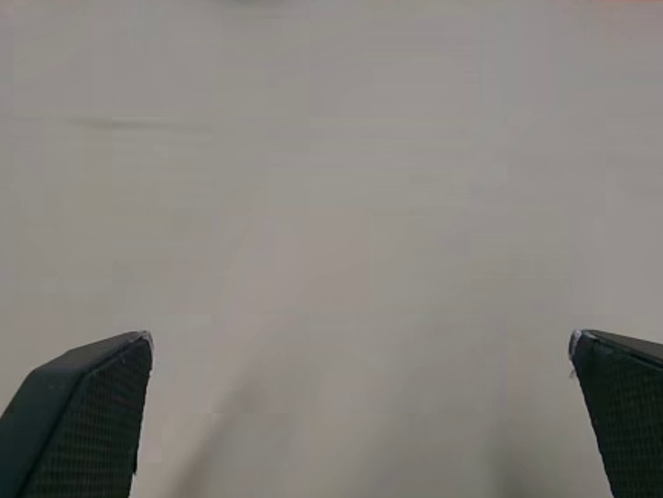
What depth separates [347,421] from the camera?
0.15 m

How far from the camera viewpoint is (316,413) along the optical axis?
154mm

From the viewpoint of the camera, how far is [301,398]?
158mm

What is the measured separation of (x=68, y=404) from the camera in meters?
0.07

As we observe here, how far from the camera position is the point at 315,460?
0.14 m

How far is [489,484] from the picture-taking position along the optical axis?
132mm

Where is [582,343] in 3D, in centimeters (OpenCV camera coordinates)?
(4.0, 1.5, 9.9)

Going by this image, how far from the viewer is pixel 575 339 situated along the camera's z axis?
0.10 meters

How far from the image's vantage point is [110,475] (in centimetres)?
7.8

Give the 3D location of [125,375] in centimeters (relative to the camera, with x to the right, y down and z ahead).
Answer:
(-2.9, 1.8, 8.6)

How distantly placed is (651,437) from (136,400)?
0.07 m

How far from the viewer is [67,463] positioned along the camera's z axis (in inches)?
2.58

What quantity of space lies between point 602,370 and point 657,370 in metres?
0.01

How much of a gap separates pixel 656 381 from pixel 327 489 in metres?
0.08

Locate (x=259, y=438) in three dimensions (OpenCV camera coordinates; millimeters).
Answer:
(-18, 47, 149)
